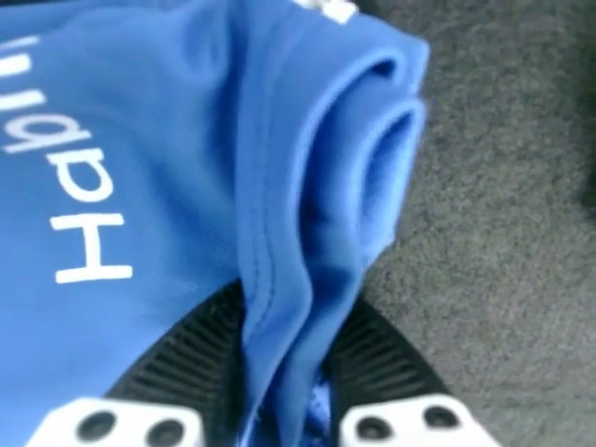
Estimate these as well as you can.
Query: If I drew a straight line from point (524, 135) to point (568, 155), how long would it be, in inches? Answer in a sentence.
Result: Point (568, 155) lies at a distance from point (524, 135) of about 0.6 inches.
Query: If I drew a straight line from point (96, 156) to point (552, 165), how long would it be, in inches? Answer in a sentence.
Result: Point (552, 165) lies at a distance from point (96, 156) of about 4.9 inches.
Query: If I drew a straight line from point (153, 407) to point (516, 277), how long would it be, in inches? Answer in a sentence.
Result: Point (516, 277) lies at a distance from point (153, 407) of about 4.4 inches.
